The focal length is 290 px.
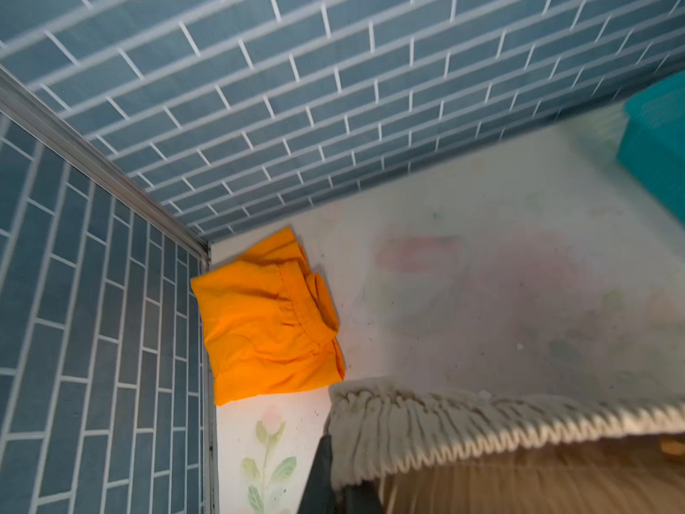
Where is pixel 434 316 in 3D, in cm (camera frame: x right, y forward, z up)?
(17.4, 54.5, -10.9)

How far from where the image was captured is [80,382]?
0.386 metres

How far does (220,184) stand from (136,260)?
214 mm

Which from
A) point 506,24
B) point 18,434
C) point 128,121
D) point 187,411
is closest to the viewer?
point 18,434

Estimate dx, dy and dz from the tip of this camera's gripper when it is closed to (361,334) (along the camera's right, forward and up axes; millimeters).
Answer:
(38, 467, -87)

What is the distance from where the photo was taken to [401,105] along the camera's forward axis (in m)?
0.566

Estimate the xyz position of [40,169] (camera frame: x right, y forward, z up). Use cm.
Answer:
(-44.5, 42.7, 12.0)

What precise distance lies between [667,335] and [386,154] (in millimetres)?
568

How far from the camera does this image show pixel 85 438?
0.367m

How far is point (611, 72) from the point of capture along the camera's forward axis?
636 mm

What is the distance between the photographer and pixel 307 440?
491 millimetres

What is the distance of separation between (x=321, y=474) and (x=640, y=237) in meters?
0.729

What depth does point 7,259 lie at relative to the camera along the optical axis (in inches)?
13.95

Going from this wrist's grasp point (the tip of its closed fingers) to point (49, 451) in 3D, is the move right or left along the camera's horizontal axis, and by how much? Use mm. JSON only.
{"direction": "left", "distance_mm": 350}

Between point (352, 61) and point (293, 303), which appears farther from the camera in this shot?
point (293, 303)

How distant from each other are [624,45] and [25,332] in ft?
3.524

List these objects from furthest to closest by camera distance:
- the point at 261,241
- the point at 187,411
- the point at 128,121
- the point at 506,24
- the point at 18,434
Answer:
the point at 261,241, the point at 187,411, the point at 506,24, the point at 128,121, the point at 18,434

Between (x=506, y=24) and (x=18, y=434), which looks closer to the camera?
(x=18, y=434)

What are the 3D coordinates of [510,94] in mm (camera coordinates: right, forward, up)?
(340, 617, 304)

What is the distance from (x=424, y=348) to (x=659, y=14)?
698 millimetres

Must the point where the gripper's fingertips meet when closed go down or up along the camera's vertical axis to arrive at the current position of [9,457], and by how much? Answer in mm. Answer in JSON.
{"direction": "down", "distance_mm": 143}

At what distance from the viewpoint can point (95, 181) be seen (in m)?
0.500

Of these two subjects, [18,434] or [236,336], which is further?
[236,336]

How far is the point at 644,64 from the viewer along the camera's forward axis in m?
0.643

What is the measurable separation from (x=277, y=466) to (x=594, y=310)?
1.990ft

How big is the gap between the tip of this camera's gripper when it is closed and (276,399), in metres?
0.501

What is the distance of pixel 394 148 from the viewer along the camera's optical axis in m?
0.649
